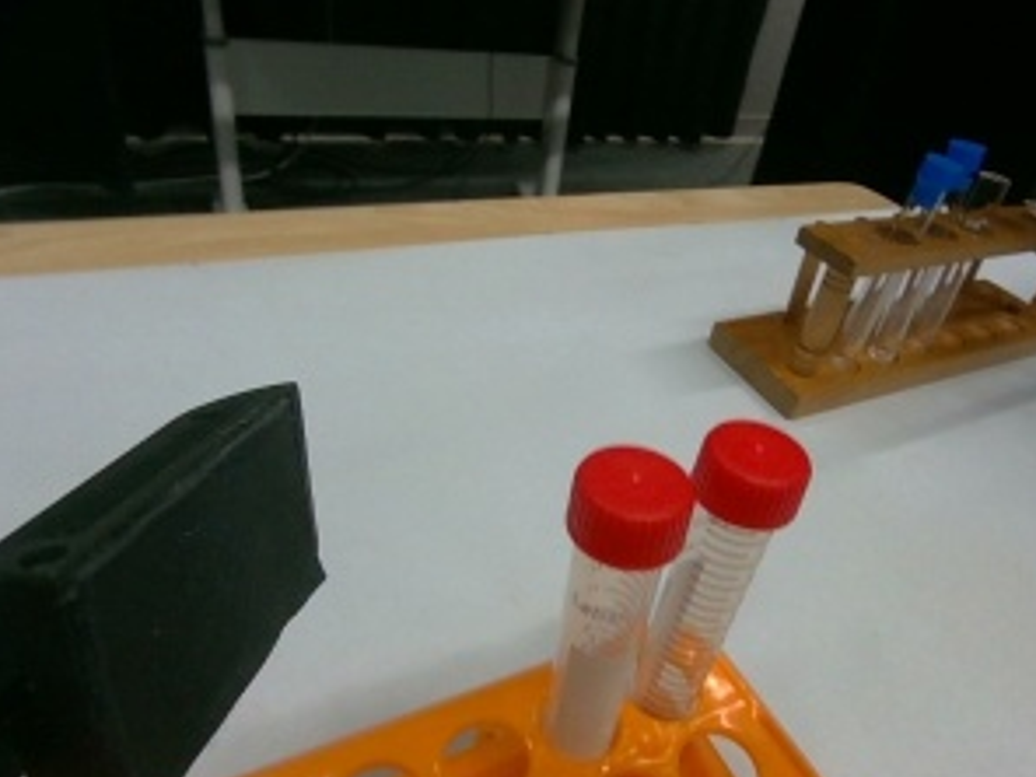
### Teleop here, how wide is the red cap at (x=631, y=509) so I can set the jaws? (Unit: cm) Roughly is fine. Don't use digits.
two centimetres

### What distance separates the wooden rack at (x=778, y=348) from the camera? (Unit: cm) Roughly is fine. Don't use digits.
thirty-eight centimetres

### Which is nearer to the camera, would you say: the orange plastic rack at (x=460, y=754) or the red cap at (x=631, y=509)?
the red cap

